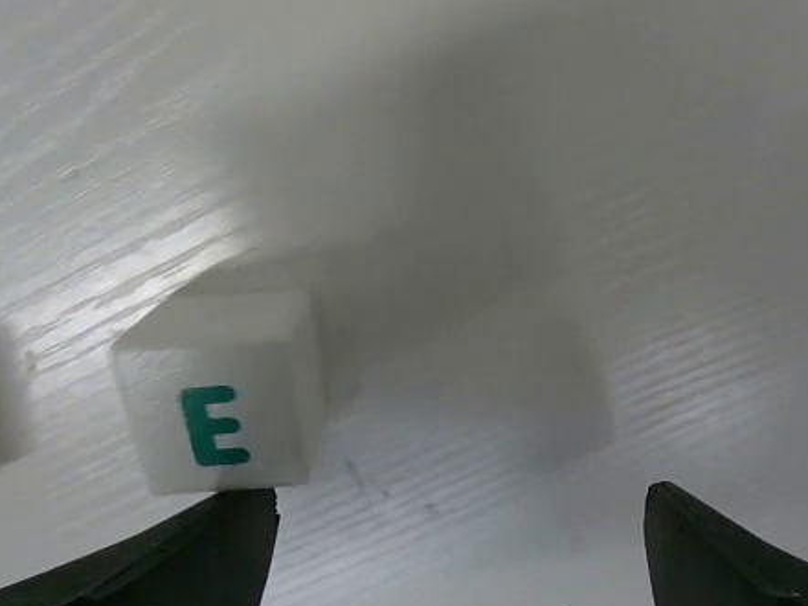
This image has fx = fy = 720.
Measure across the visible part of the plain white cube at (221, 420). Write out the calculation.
Real span ~ 3.8 cm
Endpoints: (211, 296), (228, 489)
Apparent span = sqrt((228 - 211)**2 + (489 - 296)**2) = 194 px
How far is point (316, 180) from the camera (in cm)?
13.7
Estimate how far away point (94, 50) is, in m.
0.125
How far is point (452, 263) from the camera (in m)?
0.146
